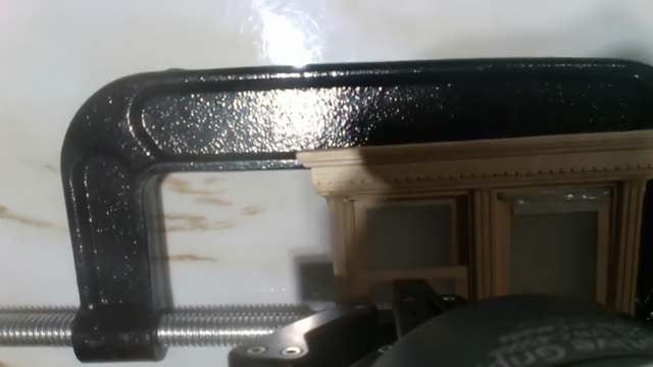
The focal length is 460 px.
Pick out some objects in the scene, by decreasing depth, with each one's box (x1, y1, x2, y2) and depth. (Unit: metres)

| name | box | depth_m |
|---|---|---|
| wooden miniature window frame | [348, 197, 469, 302] | 0.214 |
| wooden miniature window frame | [297, 130, 653, 314] | 0.193 |

